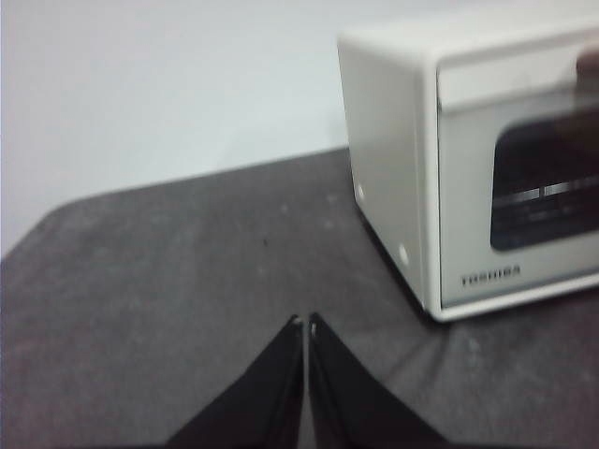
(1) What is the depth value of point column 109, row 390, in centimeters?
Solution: 32.3 centimeters
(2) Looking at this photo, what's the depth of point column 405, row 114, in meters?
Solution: 0.248 meters
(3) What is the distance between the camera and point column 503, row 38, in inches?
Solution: 8.3 inches
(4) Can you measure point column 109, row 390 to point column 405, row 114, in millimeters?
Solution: 290 millimeters
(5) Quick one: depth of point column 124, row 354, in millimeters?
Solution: 356 millimeters
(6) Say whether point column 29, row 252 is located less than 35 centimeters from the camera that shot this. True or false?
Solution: False
